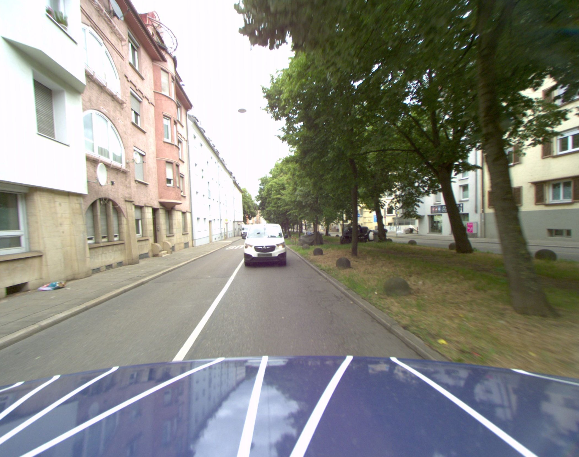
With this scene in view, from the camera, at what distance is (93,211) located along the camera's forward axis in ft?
29.9

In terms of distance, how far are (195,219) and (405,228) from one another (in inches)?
1445

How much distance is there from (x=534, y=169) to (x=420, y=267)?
1700 centimetres

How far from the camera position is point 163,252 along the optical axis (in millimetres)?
16446

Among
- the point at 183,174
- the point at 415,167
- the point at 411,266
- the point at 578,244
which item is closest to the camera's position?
the point at 411,266

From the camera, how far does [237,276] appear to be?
8851 millimetres

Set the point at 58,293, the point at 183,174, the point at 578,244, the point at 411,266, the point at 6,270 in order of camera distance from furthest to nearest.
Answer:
the point at 183,174 → the point at 578,244 → the point at 411,266 → the point at 58,293 → the point at 6,270

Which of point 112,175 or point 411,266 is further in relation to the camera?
point 112,175

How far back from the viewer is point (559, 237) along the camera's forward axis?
17811mm

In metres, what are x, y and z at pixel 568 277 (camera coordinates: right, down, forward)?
(6.37, 1.12, 6.41)

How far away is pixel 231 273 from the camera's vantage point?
9369 mm

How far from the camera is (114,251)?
10251 mm

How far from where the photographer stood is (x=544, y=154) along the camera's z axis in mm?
18016

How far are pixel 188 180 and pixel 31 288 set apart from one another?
18325 millimetres

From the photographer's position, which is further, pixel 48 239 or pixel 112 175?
pixel 112 175

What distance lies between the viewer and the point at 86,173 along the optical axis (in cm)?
868

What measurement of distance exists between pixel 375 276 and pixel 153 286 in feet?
22.9

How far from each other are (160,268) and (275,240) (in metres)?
5.44

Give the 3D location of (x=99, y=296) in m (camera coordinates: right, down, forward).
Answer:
(-5.20, 1.84, 6.31)

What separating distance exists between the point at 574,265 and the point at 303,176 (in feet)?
30.7

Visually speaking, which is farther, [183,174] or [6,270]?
[183,174]

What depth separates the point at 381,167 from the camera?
46.4ft

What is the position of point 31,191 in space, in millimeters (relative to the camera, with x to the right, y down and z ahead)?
(-7332, -1040, 6404)
